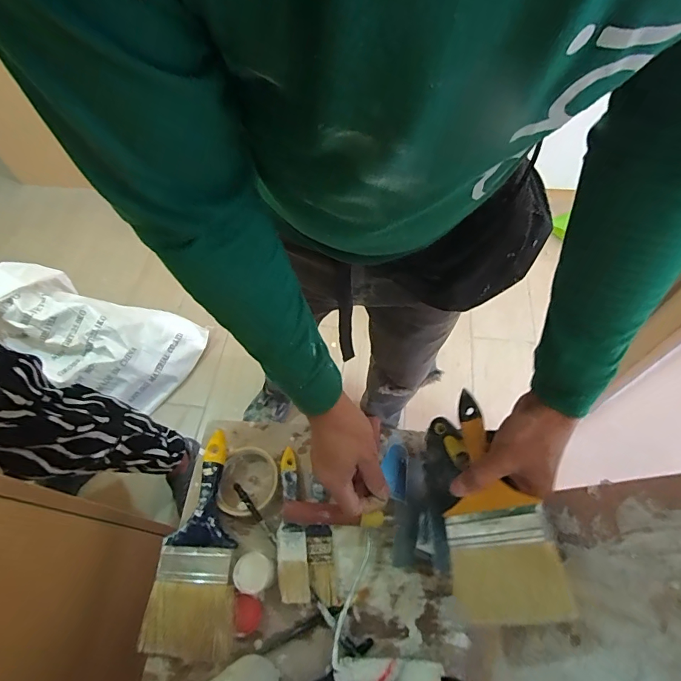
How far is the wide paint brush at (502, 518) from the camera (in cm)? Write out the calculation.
Edge pixels: (461, 393), (544, 624)
Physical span parallel to the image plane ≈ 24.9 cm
Span in the image = √((544 − 461)² + (624 − 393)²) = 245 px
Focal length ≈ 410 px
Depth = focal length × physical span ÷ span in the image = 410 × 24.9 ÷ 245 = 41.7 cm
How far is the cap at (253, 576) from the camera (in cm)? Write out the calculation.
Edge pixels: (253, 550), (253, 596)
Physical span parallel to the image plane ≈ 5.0 cm
Span in the image = 596 − 550 = 46 px
Depth = focal length × physical span ÷ span in the image = 410 × 5.0 ÷ 46 = 44.6 cm
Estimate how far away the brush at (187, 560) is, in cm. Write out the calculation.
Edge pixels: (223, 432), (168, 657)
Physical span parallel to the image plane ≈ 28.7 cm
Span in the image = √((223 − 168)² + (657 − 432)²) = 232 px
Depth = focal length × physical span ÷ span in the image = 410 × 28.7 ÷ 232 = 50.7 cm
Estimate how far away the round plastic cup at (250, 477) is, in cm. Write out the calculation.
Edge pixels: (247, 447), (247, 517)
Physical span parallel to the image plane ≈ 9.6 cm
Span in the image = 517 − 447 = 70 px
Depth = focal length × physical span ÷ span in the image = 410 × 9.6 ÷ 70 = 56.2 cm
